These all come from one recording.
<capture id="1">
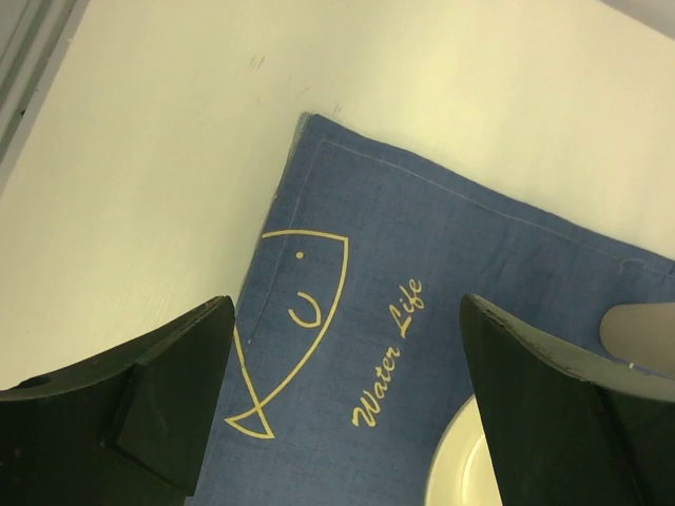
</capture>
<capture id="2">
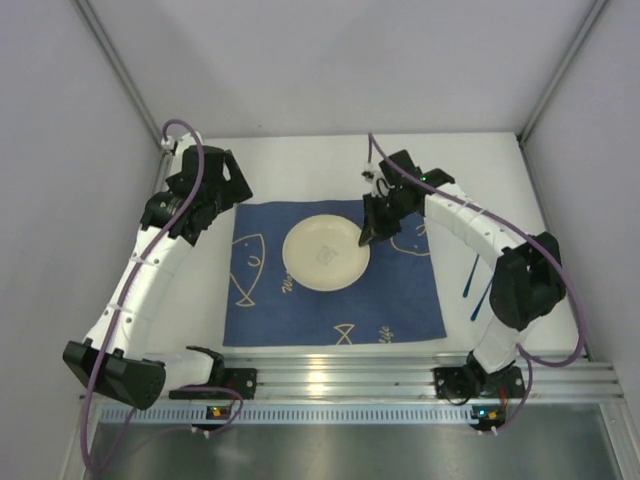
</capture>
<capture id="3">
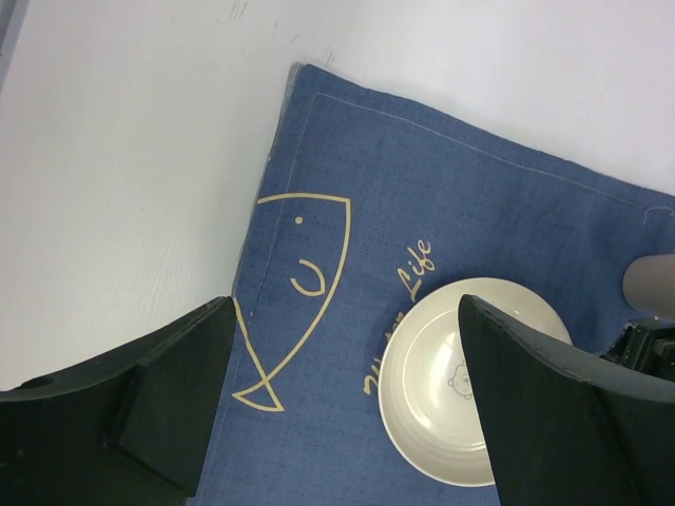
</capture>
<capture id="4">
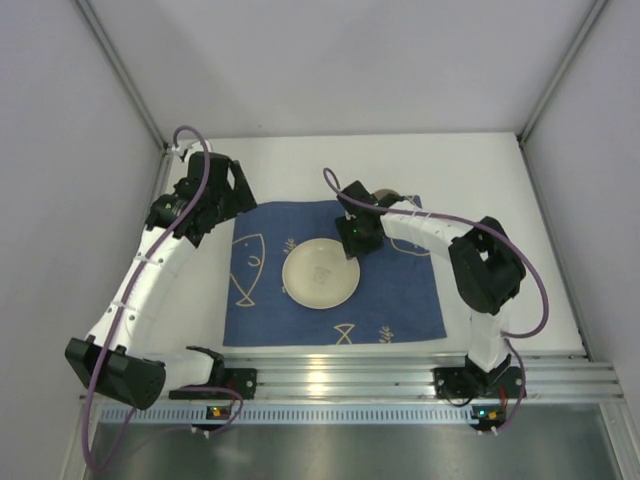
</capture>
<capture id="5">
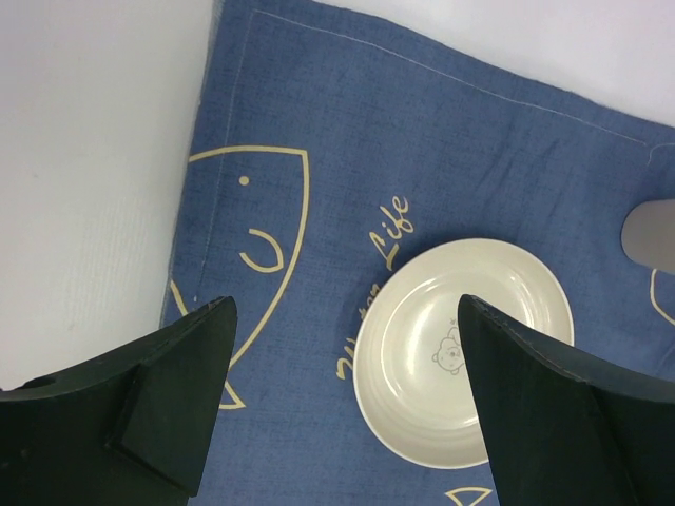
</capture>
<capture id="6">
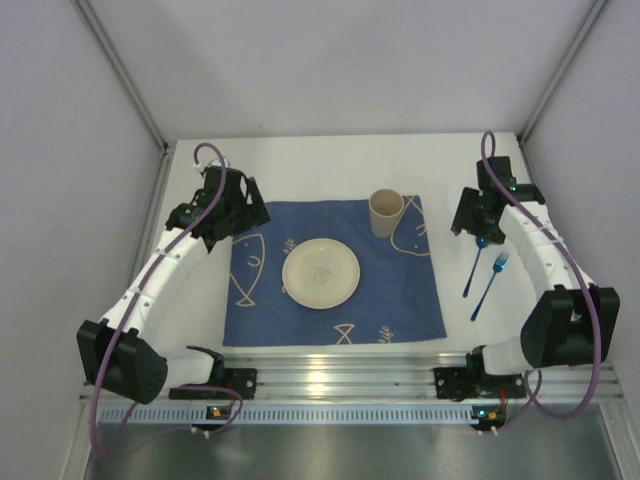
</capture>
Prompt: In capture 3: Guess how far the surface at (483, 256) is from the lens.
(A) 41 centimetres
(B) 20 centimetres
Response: A

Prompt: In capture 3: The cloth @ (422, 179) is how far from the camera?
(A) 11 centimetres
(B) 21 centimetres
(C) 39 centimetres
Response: C

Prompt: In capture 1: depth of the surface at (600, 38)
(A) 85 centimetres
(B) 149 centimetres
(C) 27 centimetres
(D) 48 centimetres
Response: D

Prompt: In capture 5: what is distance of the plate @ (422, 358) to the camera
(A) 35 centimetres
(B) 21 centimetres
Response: A

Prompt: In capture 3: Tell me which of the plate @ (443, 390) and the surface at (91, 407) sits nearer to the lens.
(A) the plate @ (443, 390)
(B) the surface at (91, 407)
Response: B

